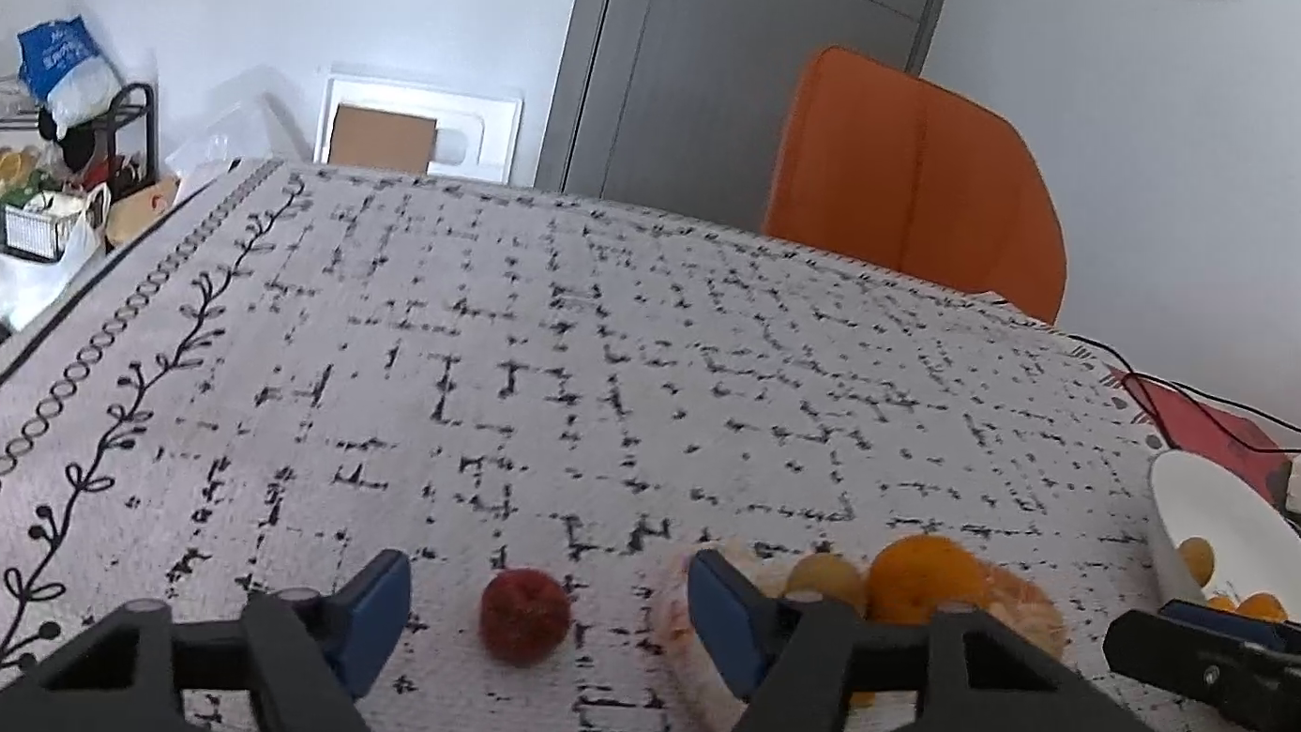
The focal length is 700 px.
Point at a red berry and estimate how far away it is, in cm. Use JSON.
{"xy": [525, 608], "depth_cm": 16.7}
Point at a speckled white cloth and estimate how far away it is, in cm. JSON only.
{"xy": [327, 367], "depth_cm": 25.1}
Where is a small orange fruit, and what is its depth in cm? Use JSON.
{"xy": [916, 574], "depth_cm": 18.4}
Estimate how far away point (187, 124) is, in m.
1.490
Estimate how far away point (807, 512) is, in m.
0.242
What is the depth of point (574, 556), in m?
0.203
